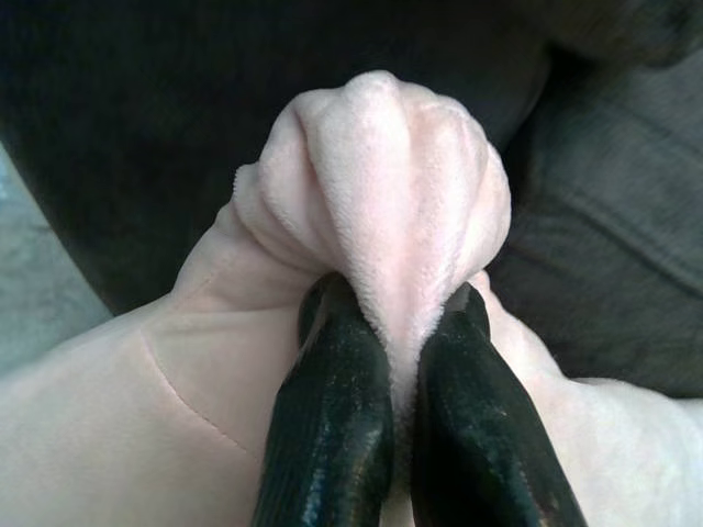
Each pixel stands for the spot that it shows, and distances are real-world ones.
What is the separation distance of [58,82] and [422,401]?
178 millimetres

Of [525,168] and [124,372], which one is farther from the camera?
[525,168]

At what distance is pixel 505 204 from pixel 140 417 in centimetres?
10.1

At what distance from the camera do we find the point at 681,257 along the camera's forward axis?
174 mm

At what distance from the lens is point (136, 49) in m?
0.152

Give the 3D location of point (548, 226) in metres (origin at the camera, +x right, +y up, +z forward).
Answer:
(0.077, 0.012, 0.173)

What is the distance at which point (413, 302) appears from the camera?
6.8 centimetres

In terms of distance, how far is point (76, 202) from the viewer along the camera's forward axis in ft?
0.702

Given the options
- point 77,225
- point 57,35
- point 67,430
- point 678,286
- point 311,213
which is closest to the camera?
point 311,213

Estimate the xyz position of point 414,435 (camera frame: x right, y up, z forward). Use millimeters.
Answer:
(9, -26, 66)

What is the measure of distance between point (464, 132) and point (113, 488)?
112 millimetres

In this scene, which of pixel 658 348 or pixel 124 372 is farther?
pixel 658 348

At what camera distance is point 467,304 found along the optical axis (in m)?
0.074

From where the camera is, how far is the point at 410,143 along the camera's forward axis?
80 millimetres

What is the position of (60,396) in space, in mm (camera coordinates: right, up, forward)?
(-72, -35, 110)

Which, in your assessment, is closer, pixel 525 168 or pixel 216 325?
pixel 216 325

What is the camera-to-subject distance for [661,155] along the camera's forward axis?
159mm

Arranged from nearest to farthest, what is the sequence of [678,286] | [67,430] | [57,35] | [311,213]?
[311,213], [67,430], [57,35], [678,286]

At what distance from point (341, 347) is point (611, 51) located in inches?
4.75

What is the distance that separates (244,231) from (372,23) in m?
0.079

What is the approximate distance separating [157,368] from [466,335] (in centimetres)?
8.3

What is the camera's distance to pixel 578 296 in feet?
0.622

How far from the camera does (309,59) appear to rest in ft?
0.487
